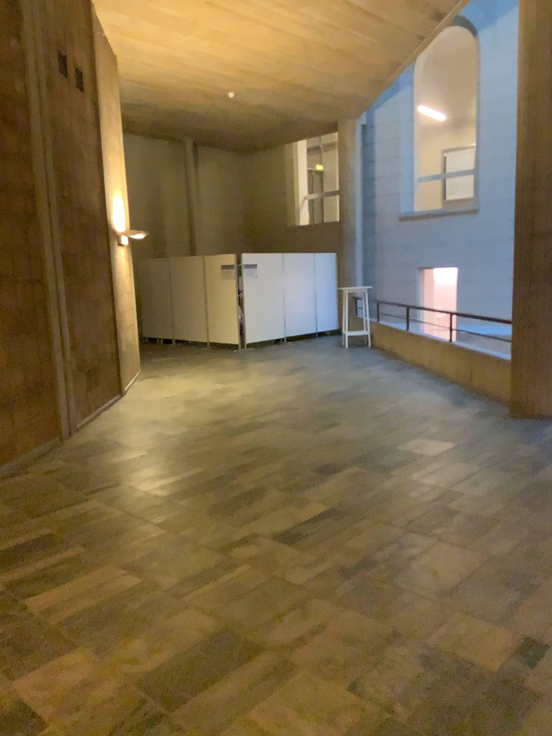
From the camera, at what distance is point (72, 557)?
3.34 m

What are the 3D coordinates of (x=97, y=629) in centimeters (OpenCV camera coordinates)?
(-77, 118, 266)

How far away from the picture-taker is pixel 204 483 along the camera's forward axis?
177 inches

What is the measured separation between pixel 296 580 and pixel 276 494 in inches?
48.0

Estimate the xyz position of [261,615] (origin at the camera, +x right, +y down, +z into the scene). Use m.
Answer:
(-0.06, 1.15, 2.73)

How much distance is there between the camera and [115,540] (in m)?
3.55

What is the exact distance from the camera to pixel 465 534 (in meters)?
3.45

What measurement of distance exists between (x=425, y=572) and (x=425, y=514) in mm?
733

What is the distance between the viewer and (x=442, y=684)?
2248 millimetres

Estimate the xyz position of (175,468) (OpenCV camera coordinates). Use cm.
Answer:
(-79, 87, 484)

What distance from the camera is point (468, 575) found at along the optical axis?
3010 millimetres

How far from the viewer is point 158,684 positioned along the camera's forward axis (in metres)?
2.30

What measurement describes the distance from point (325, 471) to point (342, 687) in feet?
7.99

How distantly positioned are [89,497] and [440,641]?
2.65 meters

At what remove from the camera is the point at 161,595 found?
9.59 feet

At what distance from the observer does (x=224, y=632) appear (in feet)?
8.57
